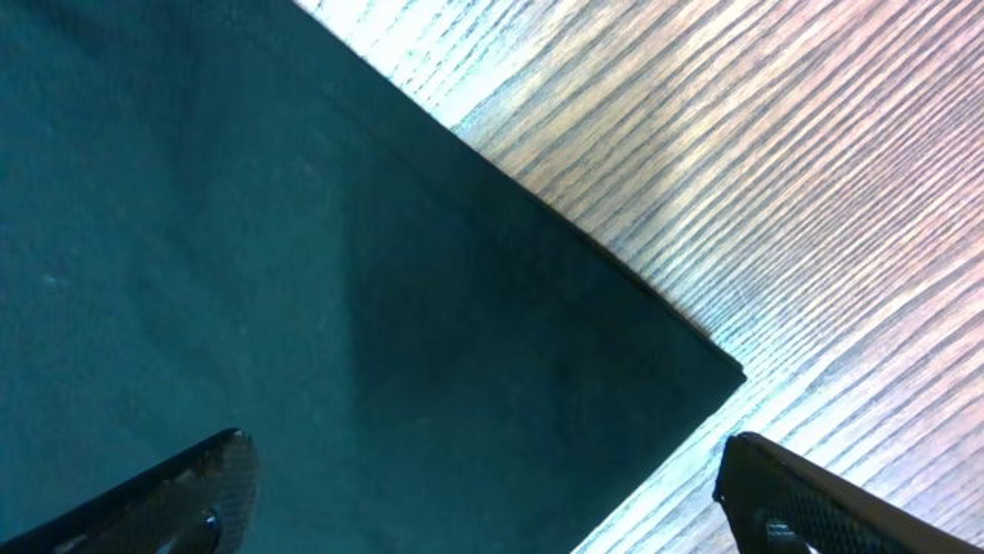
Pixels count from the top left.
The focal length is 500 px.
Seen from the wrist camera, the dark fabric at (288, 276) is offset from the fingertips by 0.074 m to the left.
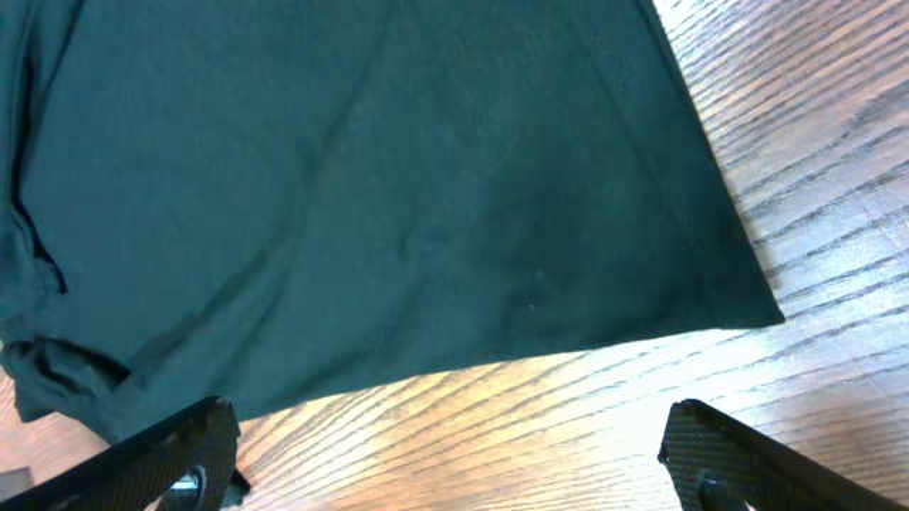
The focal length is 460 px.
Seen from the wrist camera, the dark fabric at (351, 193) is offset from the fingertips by 0.045 m to the left.
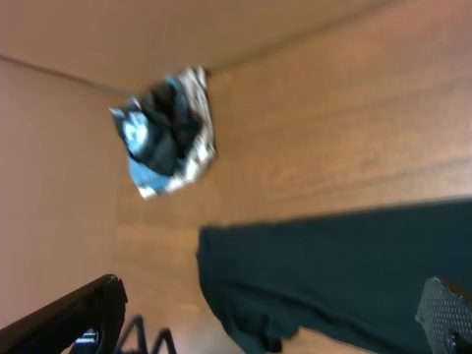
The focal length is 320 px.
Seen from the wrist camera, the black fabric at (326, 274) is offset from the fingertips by 0.082 m to the right.
